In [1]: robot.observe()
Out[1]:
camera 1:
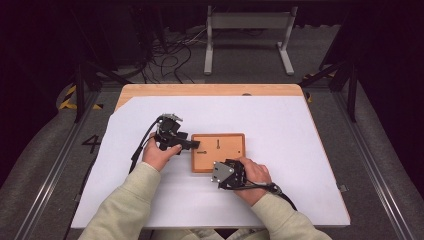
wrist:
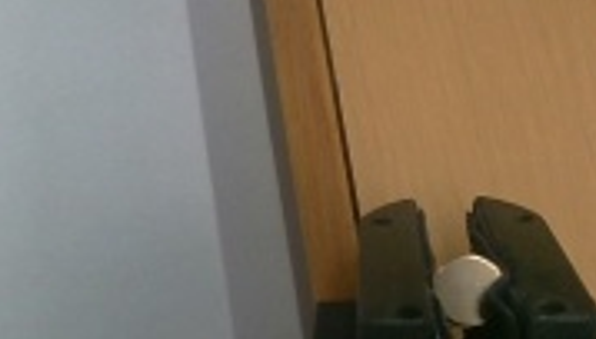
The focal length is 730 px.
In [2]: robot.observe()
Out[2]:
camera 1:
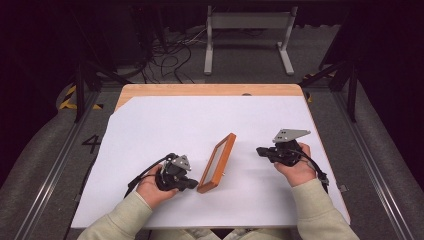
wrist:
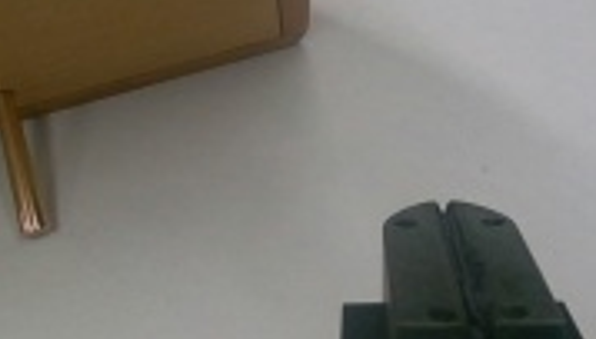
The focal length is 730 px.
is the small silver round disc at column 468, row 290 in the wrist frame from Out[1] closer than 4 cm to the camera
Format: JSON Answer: {"value": false}
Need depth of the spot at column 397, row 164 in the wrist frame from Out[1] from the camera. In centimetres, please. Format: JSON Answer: {"value_cm": 10.5}
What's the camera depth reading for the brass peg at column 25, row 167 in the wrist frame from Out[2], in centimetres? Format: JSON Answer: {"value_cm": 20.1}
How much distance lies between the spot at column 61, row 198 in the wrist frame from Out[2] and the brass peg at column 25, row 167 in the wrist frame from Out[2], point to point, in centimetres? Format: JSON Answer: {"value_cm": 1.2}
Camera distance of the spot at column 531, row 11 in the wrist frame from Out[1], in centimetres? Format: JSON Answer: {"value_cm": 11.0}
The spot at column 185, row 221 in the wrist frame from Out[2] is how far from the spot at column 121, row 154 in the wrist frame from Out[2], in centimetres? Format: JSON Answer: {"value_cm": 3.1}
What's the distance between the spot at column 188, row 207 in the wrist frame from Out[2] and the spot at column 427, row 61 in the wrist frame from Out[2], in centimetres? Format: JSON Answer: {"value_cm": 8.4}
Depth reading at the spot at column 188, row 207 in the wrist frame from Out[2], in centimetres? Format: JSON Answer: {"value_cm": 19.9}
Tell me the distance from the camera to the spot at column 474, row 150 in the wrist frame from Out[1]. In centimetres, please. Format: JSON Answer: {"value_cm": 10.4}
